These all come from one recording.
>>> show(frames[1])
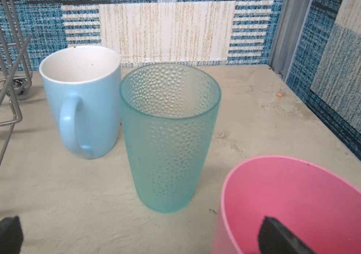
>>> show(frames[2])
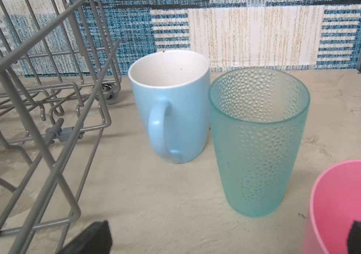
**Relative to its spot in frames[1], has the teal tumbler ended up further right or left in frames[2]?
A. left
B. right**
B

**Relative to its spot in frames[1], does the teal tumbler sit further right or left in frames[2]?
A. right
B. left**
A

